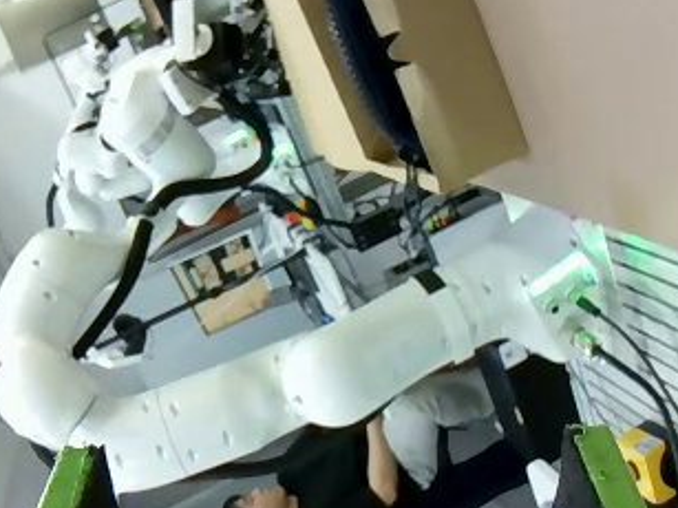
Of the spot at (310, 164) and the spot at (433, 100), the shallower in depth is the spot at (433, 100).
Of the two, the spot at (164, 54) and the spot at (431, 464), the one nearest the camera is the spot at (164, 54).
The spot at (361, 290) is at a depth of 277cm.
Relative to the camera, the spot at (336, 478) sits at a depth of 299cm.
